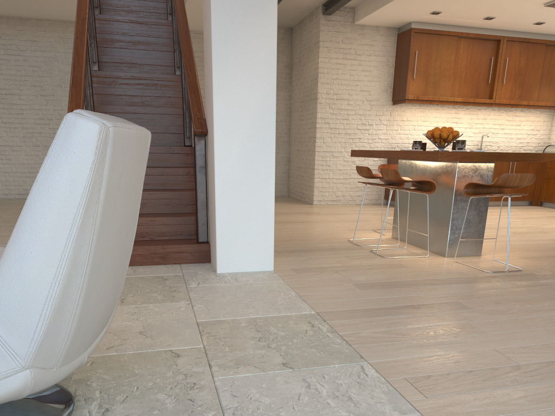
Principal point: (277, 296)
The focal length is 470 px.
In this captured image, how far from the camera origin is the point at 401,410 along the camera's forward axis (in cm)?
174

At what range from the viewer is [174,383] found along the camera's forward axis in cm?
191

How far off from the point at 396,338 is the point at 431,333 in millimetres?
217

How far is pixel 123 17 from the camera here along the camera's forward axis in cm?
581

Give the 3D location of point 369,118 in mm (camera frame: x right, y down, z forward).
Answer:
(1552, -2985, 7933)

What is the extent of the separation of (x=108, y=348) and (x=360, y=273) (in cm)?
207

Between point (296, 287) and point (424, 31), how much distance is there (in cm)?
608

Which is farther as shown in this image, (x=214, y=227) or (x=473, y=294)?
(x=214, y=227)

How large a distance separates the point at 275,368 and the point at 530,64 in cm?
839

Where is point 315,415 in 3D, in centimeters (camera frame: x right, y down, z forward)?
(14, 43, 170)

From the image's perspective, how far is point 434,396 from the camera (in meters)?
1.84

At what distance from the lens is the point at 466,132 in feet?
27.8

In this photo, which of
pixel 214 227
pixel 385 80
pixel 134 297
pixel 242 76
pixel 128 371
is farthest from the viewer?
pixel 385 80

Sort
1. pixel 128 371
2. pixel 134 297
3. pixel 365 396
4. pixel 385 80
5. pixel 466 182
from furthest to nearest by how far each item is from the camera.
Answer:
1. pixel 385 80
2. pixel 466 182
3. pixel 134 297
4. pixel 128 371
5. pixel 365 396

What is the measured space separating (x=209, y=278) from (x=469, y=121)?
6973 millimetres

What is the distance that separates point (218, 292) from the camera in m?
3.12

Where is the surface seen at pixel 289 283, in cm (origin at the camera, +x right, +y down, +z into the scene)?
(9, -9, 336)

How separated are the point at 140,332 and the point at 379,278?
1.87 metres

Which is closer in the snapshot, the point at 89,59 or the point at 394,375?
the point at 394,375

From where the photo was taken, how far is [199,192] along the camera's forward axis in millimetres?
3783

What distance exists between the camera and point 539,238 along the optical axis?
5312 millimetres

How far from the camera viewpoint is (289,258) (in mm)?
4127

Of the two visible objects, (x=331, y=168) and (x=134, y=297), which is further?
(x=331, y=168)
